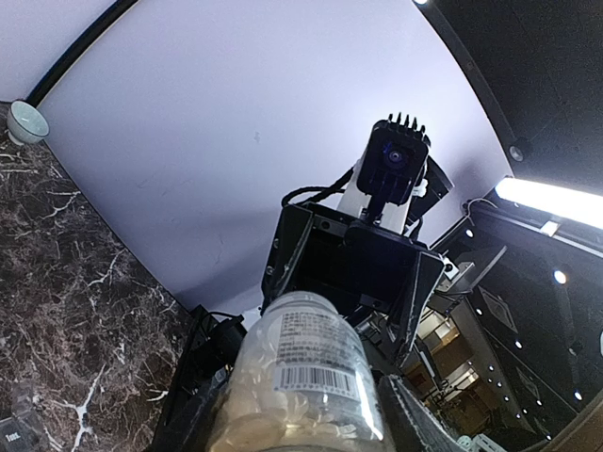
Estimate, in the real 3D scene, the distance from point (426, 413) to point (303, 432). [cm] 3.2 cm
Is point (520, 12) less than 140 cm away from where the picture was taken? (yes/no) No
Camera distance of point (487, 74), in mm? 2122 mm
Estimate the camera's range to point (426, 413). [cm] 6.8 cm
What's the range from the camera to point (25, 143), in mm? 492 mm
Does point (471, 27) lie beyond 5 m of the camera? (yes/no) No
